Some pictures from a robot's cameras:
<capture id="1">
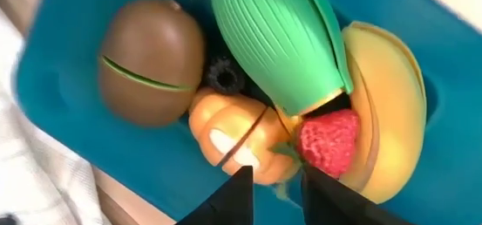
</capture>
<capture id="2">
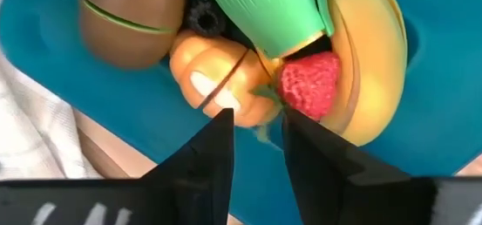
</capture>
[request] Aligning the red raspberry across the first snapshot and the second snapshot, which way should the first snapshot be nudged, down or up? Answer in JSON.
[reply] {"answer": "up"}
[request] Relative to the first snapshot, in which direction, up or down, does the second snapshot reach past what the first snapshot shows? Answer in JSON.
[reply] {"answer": "down"}
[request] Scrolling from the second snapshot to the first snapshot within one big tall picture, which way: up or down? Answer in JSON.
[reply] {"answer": "up"}
